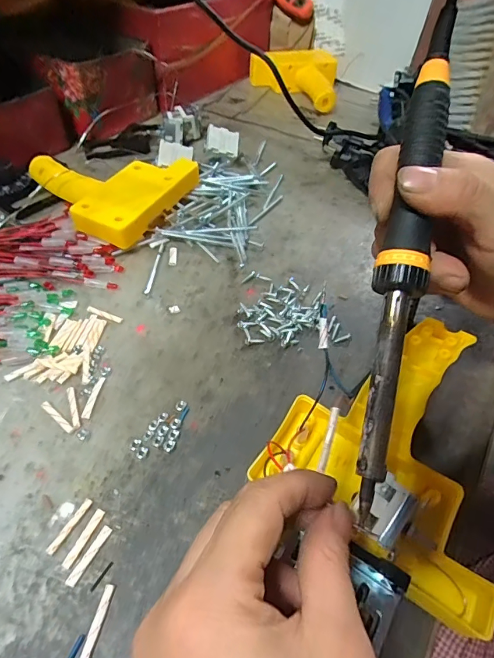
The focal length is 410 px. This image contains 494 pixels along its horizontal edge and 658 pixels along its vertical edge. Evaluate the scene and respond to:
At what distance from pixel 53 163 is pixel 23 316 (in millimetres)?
208

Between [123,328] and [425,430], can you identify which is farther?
[123,328]

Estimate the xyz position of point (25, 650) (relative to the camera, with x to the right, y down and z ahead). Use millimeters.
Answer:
(-100, 145, 186)

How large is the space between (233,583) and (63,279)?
292 mm

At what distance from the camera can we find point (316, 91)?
0.611 m

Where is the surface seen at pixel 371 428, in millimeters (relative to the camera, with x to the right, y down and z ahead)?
(55, 44, 183)

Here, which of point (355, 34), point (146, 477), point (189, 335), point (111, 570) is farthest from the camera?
point (355, 34)

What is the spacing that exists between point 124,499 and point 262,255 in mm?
236

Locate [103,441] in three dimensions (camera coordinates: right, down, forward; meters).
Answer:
(-0.088, 0.069, 0.255)

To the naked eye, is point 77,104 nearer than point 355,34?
Yes

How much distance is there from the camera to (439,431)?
0.263m

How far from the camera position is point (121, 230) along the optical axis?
35.5 cm

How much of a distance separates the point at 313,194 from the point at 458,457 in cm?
30.9

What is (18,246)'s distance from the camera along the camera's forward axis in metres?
0.348

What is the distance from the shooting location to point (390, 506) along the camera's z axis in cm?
18.6

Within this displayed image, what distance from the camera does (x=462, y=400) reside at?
0.282 metres

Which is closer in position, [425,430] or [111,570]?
[111,570]

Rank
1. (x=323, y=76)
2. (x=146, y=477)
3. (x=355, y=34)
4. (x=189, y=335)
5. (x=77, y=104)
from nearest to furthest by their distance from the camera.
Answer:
(x=146, y=477)
(x=189, y=335)
(x=77, y=104)
(x=323, y=76)
(x=355, y=34)

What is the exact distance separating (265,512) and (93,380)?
0.591ft

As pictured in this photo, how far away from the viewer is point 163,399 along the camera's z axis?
0.275 meters

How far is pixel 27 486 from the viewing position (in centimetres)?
23.4

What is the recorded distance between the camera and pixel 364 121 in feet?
2.009

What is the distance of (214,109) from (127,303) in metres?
0.395
